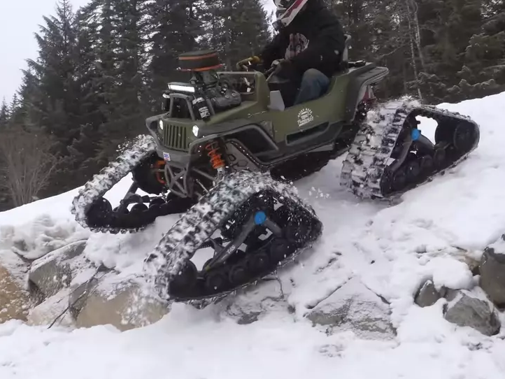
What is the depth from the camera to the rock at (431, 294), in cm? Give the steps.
Edge pixels: (432, 280), (418, 305)
True size across the view ≈ 19.9 cm
Size in the image = √((432 - 418)² + (305 - 280)²) = 29 px
Focal length ≈ 520 px
Distance from the camera = focal length × true size / size in the image = 520 × 19.9 / 29 = 356.8 cm
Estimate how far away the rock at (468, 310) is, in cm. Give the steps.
Edge pixels: (446, 304), (500, 323)
True size across the view ≈ 37.0 cm
Size in the image = √((500 - 446)² + (323 - 304)²) = 57 px
Distance from the camera = focal length × true size / size in the image = 520 × 37.0 / 57 = 337.5 cm
